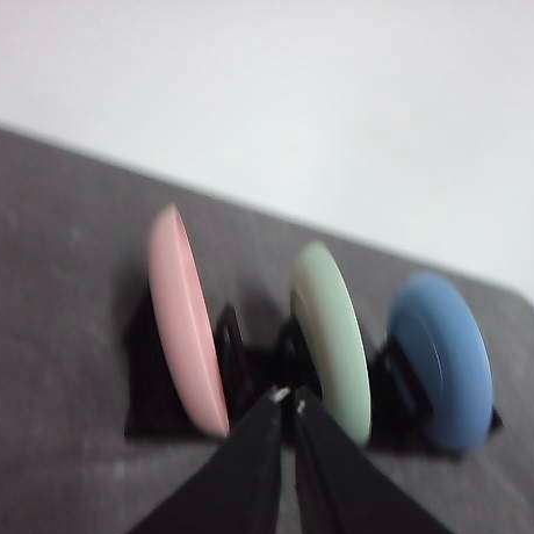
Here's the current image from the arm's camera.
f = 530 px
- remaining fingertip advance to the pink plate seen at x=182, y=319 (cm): 21.5
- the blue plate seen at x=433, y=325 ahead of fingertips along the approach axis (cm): 35.4
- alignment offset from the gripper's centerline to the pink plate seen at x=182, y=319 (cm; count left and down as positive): [7.2, 7.7]
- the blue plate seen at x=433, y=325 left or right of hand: right
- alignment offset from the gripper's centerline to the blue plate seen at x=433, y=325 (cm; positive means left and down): [-13.8, 14.8]
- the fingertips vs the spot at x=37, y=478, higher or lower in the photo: higher
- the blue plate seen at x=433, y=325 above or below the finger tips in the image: above
